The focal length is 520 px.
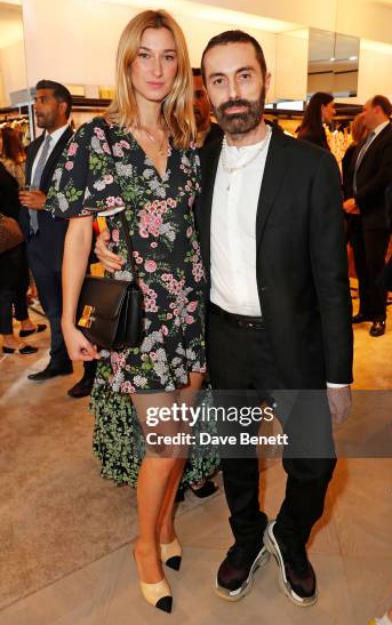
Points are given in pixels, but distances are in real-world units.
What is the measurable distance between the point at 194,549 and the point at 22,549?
2.23ft

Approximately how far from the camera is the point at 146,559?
178 cm

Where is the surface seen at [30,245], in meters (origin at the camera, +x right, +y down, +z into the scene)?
(-1.11, -0.45, 3.50)

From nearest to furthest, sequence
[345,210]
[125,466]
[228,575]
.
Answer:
[228,575] → [125,466] → [345,210]

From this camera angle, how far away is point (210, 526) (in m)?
2.18

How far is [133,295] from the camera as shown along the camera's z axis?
144 centimetres

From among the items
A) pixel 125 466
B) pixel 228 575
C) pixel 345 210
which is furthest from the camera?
pixel 345 210

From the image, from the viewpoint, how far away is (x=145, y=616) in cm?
175

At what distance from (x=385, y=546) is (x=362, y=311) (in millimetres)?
3008

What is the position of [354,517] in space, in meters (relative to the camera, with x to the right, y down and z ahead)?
(0.67, 0.86, 2.21)

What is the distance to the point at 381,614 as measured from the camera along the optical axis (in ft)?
5.68

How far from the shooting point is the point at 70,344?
1.60 meters

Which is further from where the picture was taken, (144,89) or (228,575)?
(228,575)

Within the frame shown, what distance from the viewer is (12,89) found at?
471 cm

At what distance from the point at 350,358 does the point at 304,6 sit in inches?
230

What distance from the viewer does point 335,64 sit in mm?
6393

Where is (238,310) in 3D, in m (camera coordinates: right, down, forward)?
(0.13, -0.01, 1.61)

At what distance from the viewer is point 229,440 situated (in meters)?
1.85

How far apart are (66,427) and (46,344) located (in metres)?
1.55

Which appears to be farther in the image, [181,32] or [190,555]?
[190,555]

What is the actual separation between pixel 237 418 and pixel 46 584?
0.91 metres

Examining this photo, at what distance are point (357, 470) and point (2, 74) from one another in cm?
432

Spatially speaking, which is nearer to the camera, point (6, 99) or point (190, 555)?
point (190, 555)
